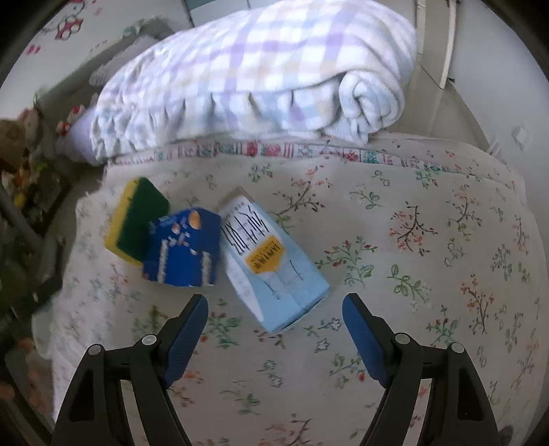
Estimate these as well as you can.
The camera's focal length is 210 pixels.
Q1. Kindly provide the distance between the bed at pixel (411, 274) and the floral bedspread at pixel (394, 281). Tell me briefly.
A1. Close to 1.9 centimeters.

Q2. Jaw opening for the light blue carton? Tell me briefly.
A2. Just about 5.4 centimeters.

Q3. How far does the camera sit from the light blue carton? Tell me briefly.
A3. 14.5 centimeters from the camera.

